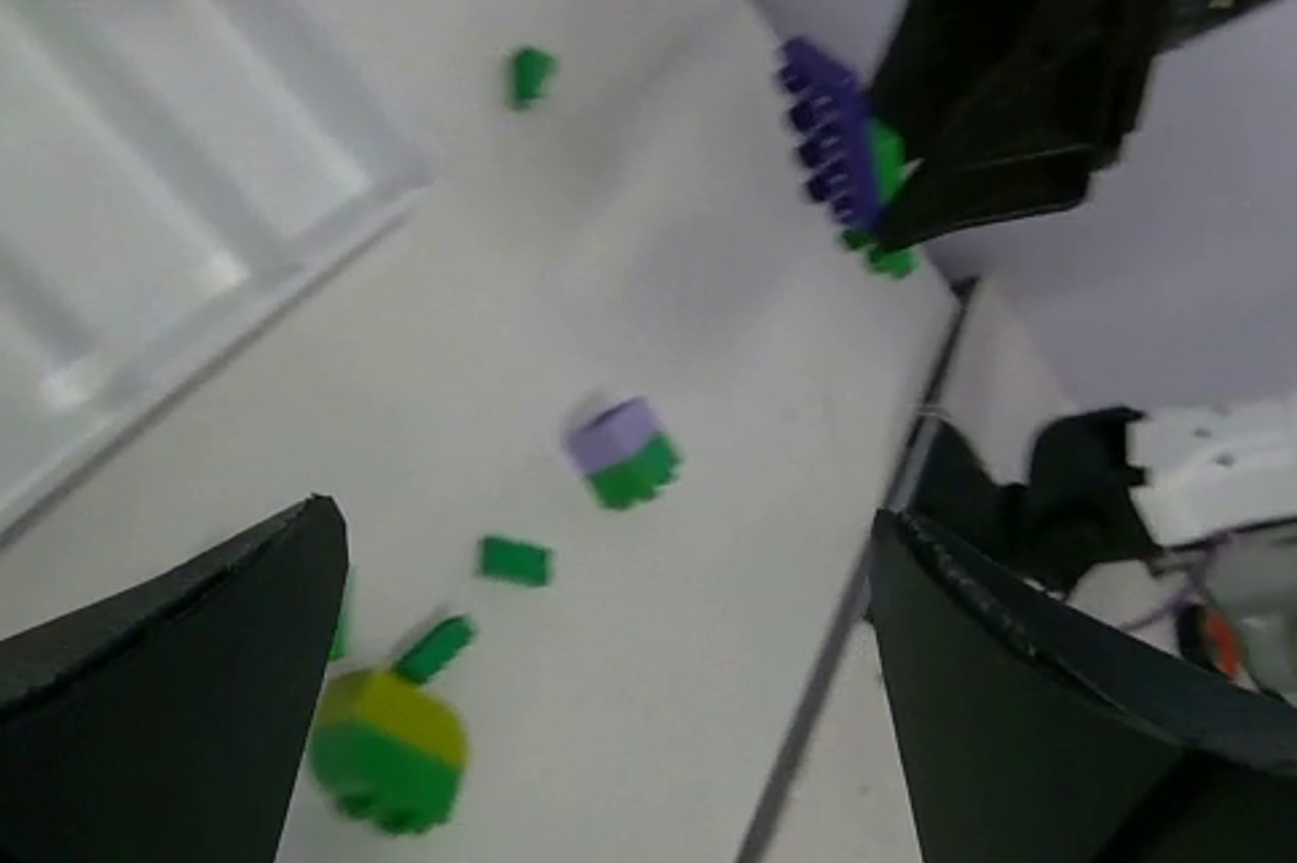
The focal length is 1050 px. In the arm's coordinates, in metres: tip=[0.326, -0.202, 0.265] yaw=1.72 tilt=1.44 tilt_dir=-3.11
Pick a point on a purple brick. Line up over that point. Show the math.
Purple brick: pixel (623, 432)
Where the gripper would land: (77, 760)
Error right in the image ≈ 0.188 m
Error up in the image ≈ 0.168 m
Image right, in the arm's axes = (cos(yaw), sin(yaw)) = (cos(1.72), sin(1.72)) = (-0.149, 0.989)
Image up, in the arm's axes = (-sin(yaw), cos(yaw)) = (-0.989, -0.149)
Move = error right × image right + error up × image up = 0.188 × (-0.149, 0.989) + 0.168 × (-0.989, -0.149) = (-0.194, 0.161) m
New position = tip + move = (0.326, -0.202) + (-0.194, 0.161) = (0.132, -0.041) m
Length of the move = √((-0.194)² + 0.161²) = 0.252 m
Already lined up (within 0.02 m)? 0.252 ≥ 0.02, so no
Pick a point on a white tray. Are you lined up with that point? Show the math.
White tray: pixel (62, 191)
Where the gripper would land: (77, 760)
Error right in the image ≈ -0.056 m
Error up in the image ≈ 0.184 m
Image right, in the arm's axes = (cos(yaw), sin(yaw)) = (cos(1.72), sin(1.72)) = (-0.149, 0.989)
Image up, in the arm's axes = (-sin(yaw), cos(yaw)) = (-0.989, -0.149)
Move = error right × image right + error up × image up = -0.056 × (-0.149, 0.989) + 0.184 × (-0.989, -0.149) = (-0.174, -0.083) m
New position = tip + move = (0.326, -0.202) + (-0.174, -0.083) = (0.152, -0.285) m
Length of the move = √((-0.174)² + (-0.083)²) = 0.193 m
Lined up (within 0.02 m)? 0.193 ≥ 0.02, so no
